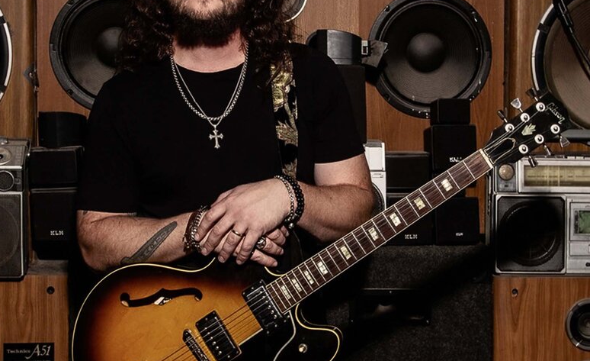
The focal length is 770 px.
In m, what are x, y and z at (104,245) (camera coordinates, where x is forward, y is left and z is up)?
(1.53, 0.39, -0.13)

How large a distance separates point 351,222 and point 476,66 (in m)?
1.09

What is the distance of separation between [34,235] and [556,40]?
165cm

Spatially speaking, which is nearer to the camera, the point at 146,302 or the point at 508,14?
the point at 146,302

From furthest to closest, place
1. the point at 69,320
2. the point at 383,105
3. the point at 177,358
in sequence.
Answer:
the point at 383,105, the point at 69,320, the point at 177,358

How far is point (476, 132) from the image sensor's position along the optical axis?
90.8 inches

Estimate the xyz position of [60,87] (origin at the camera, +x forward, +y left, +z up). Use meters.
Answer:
(2.28, 0.71, 0.28)

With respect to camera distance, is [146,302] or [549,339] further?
[549,339]

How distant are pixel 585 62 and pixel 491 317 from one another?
32.1 inches

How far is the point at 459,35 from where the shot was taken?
2452 mm

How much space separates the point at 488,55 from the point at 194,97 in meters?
1.17

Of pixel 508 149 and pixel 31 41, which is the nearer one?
pixel 508 149

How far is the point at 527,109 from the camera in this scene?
155cm

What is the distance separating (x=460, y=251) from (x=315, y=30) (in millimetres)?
803

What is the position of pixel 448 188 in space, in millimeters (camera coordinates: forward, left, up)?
(1574, -309, -16)

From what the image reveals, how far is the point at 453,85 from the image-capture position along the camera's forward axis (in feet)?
8.06

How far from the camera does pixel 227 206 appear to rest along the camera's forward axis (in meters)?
1.39

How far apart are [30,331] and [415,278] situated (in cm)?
109

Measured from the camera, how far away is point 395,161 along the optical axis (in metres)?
2.25

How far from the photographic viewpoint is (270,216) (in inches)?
55.5

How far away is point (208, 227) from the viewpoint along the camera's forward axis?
4.56 feet

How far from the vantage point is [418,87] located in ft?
8.07

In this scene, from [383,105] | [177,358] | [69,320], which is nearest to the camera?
[177,358]
